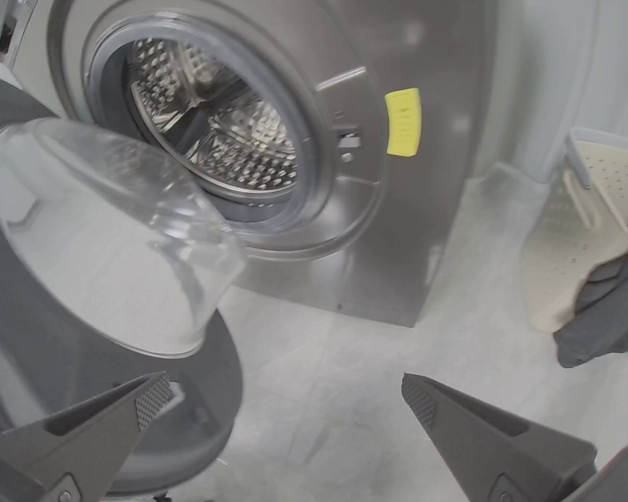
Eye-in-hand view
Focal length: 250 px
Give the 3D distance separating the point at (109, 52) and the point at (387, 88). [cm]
25.8 cm
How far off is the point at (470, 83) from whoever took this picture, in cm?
12.7 cm
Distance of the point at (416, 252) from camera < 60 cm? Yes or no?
yes
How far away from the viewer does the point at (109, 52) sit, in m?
0.154 m
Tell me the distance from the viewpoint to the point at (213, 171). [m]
0.448 m
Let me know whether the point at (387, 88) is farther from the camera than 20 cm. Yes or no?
no
